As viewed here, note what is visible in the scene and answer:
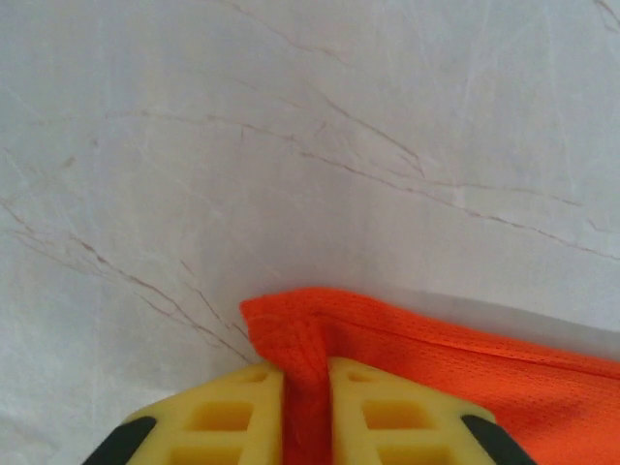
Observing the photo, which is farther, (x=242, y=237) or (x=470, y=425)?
(x=242, y=237)

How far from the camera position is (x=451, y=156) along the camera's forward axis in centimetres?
8.5

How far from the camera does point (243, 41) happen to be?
78 mm

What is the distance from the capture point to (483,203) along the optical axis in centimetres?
8.7

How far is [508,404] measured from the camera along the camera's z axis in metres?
0.093

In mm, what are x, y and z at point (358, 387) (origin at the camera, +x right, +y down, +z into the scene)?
(11, 30, 74)

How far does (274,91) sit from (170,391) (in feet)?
0.246

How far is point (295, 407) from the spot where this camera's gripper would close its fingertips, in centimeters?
1.0

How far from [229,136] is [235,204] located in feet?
0.049

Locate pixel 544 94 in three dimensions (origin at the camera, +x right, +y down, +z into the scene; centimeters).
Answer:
(5.3, -3.1, 8.3)

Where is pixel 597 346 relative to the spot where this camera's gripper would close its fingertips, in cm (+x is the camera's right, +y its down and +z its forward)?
(7.3, -0.7, 0.2)

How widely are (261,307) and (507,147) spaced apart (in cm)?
6.6

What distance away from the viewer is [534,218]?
0.088m

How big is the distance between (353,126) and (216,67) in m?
0.031

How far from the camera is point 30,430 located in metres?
0.093

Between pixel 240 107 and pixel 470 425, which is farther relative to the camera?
pixel 240 107

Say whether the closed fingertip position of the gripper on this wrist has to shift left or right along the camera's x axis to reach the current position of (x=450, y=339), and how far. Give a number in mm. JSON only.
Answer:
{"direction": "right", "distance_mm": 33}

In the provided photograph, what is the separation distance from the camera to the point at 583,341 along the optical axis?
0.095m

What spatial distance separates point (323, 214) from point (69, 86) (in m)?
0.060

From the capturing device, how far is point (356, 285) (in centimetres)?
8.9

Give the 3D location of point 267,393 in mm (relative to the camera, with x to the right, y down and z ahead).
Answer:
(-7, 30, 71)

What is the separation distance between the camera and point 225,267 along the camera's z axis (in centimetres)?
8.7

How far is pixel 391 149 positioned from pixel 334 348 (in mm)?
47

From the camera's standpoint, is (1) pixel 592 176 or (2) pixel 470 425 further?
(1) pixel 592 176
